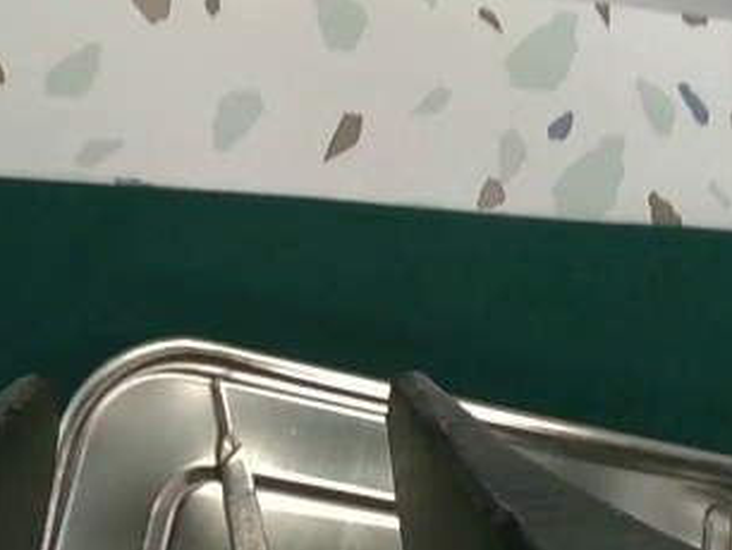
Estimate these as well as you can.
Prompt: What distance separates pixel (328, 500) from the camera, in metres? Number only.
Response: 0.27

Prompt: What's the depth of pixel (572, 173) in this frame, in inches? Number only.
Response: 12

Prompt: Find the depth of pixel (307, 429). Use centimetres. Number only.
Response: 27

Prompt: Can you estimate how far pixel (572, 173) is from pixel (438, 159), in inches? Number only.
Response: 2

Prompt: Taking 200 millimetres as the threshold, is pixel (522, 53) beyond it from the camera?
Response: yes

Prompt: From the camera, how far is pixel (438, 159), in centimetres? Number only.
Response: 30

